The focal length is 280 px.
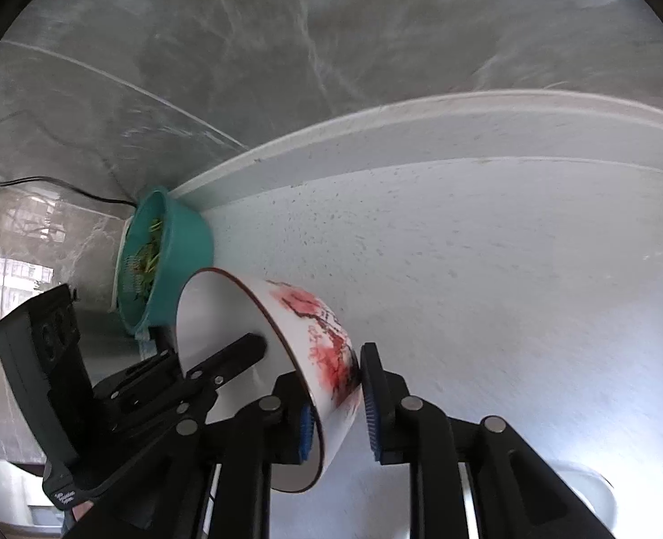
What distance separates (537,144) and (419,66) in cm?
10.3

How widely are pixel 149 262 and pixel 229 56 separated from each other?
302mm

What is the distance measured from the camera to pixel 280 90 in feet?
0.542

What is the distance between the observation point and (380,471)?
0.171 m

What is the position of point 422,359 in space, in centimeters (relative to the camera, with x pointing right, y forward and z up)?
(6.4, 18.0, -6.4)

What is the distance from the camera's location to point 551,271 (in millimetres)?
140

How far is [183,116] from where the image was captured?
18.7cm

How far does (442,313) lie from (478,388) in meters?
0.059

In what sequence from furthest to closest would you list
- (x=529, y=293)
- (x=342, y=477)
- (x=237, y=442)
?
(x=342, y=477) → (x=529, y=293) → (x=237, y=442)

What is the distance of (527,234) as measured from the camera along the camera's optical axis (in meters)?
0.153

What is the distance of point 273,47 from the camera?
0.125 m

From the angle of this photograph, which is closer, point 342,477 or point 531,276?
point 531,276

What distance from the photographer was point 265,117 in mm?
197

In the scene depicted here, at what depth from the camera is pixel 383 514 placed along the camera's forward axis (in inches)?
6.15

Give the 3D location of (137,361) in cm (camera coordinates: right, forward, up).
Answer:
(-26.7, 29.2, -12.2)

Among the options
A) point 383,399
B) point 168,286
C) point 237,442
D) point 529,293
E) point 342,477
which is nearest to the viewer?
point 237,442

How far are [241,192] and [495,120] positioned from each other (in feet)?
0.927

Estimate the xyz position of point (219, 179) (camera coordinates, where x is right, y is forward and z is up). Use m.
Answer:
(-0.128, 0.285, 0.104)

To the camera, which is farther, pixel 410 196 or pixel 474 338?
pixel 410 196

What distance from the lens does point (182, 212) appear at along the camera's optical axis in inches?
11.60

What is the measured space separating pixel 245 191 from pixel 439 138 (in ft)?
0.750

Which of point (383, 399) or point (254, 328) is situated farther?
point (254, 328)

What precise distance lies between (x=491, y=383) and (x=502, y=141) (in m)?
0.171
